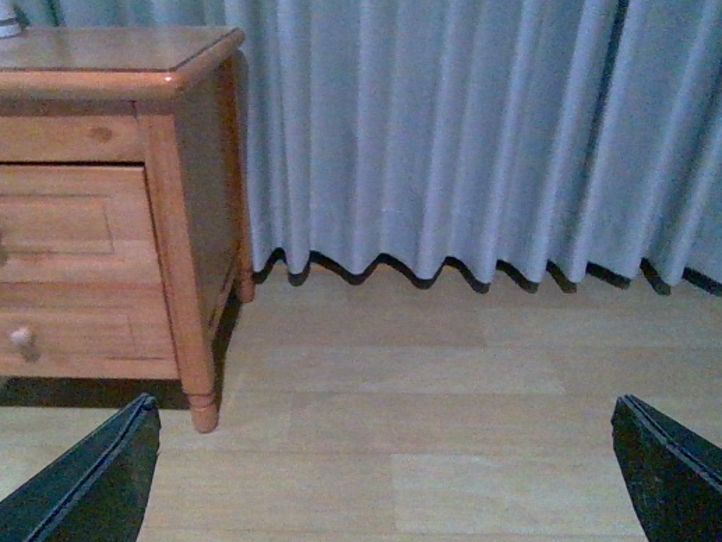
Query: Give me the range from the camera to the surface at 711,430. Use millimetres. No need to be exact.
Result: approx. 842 mm
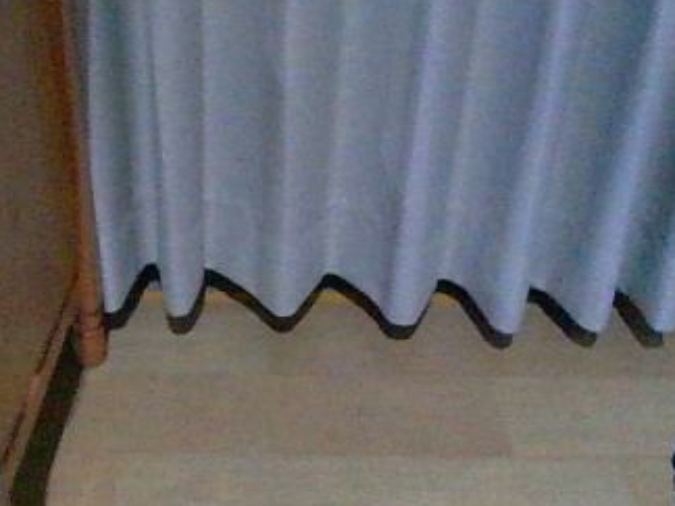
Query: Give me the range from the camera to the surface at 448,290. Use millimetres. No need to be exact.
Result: approx. 1135 mm
